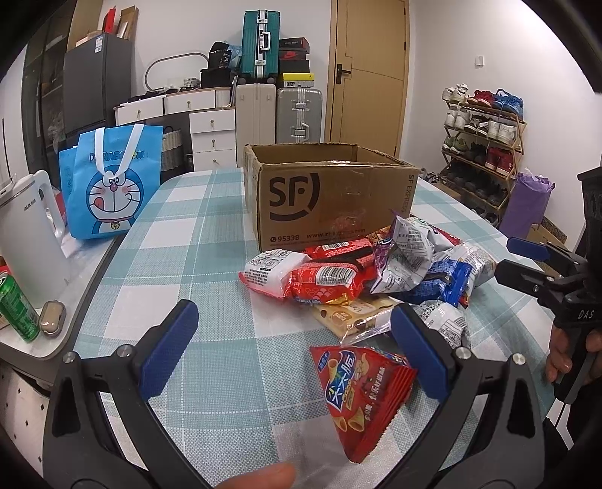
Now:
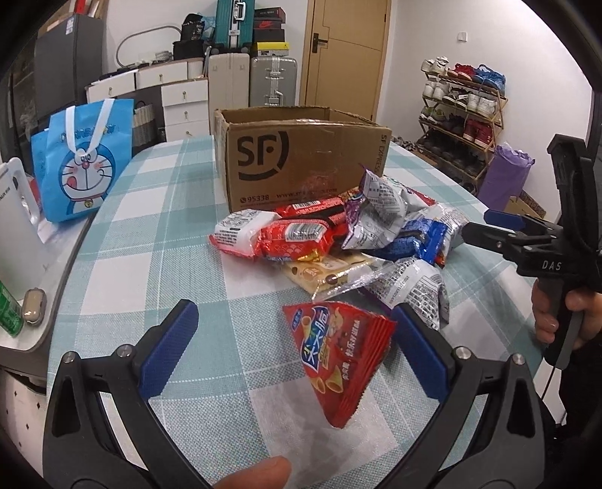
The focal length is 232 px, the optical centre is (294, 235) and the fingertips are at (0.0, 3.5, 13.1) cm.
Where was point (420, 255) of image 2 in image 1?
[445, 297]
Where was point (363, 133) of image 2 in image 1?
[392, 174]
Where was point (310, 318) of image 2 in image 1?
[337, 361]
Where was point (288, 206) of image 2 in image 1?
[318, 247]
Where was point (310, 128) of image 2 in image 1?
[341, 170]
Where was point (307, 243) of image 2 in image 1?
[337, 287]
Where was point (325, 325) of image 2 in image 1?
[351, 369]
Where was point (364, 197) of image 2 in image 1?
[393, 242]
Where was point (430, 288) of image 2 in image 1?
[454, 332]
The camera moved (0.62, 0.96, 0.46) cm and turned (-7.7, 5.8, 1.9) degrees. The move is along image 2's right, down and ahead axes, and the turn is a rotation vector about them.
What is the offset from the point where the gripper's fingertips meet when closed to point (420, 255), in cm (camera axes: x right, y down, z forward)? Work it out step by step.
Same point in image 1: (445, 297)
Lens distortion: too large to triangulate
Estimated depth: about 17.6 cm
Right of the camera: about 10.8 cm
Down from the camera: about 1.7 cm
Offset = (right, down, depth) - fingertips = (10.8, 1.7, 17.6) - (0.0, 3.5, 13.1) = (10.8, -1.8, 4.5) cm
Between the fingers? no
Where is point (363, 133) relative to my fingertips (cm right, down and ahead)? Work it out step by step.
Same point in image 1: (392, 174)
Lens distortion: too large to triangulate
Estimated depth: about 23.8 cm
Right of the camera: about 7.9 cm
Down from the camera: about -11.6 cm
Offset = (right, down, depth) - fingertips = (7.9, -11.6, 23.8) - (0.0, 3.5, 13.1) = (7.9, -15.1, 10.7) cm
Between the fingers? no
